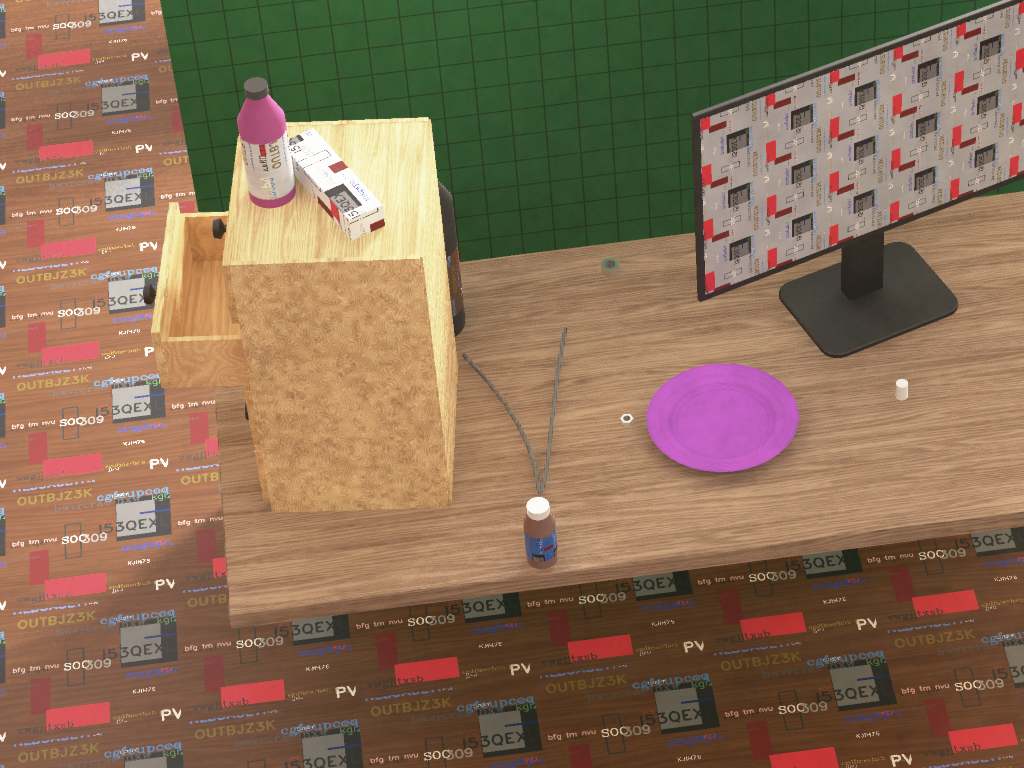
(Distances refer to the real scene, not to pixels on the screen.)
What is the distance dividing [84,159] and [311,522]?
1.836m

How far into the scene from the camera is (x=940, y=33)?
4326 mm

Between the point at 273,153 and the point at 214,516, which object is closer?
the point at 273,153

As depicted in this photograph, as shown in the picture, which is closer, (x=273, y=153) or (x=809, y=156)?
(x=273, y=153)

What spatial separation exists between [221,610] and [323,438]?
0.980 meters

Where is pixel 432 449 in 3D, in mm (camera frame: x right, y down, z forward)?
(-107, 88, 4307)

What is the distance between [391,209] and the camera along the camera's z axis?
13.558 ft

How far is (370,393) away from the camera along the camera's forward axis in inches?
166.71

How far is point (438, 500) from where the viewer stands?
437.8 centimetres

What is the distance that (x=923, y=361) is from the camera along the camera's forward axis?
4527mm

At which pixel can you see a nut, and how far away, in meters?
[610, 263], 4.704 meters

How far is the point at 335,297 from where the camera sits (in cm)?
411.3

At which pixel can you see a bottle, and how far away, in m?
(540, 534), 4.247 m

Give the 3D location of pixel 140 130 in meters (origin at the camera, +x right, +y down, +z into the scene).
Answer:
(-0.705, -0.481, 6.082)

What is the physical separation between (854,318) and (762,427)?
0.248 metres

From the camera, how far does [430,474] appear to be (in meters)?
4.342

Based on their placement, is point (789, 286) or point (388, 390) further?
point (789, 286)

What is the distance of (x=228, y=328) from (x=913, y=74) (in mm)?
991

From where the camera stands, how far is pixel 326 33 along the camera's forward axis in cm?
471.9
